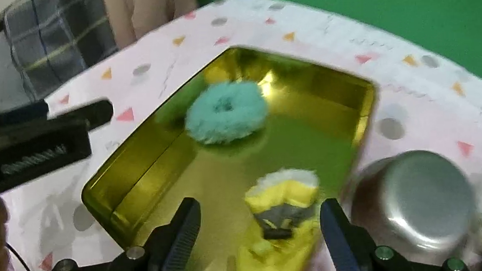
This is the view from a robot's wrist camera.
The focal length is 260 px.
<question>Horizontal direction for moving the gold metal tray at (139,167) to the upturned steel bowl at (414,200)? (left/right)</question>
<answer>Right</answer>
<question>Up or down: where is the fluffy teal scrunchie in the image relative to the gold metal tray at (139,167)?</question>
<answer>Up</answer>
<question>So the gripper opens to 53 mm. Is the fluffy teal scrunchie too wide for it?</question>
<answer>Yep</answer>
